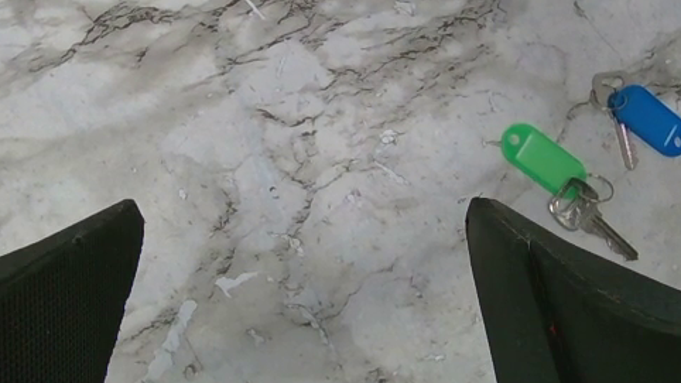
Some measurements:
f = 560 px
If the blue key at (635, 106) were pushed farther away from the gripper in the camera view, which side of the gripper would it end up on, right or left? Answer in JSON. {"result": "right"}
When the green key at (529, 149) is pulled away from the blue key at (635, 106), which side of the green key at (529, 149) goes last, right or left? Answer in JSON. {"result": "right"}
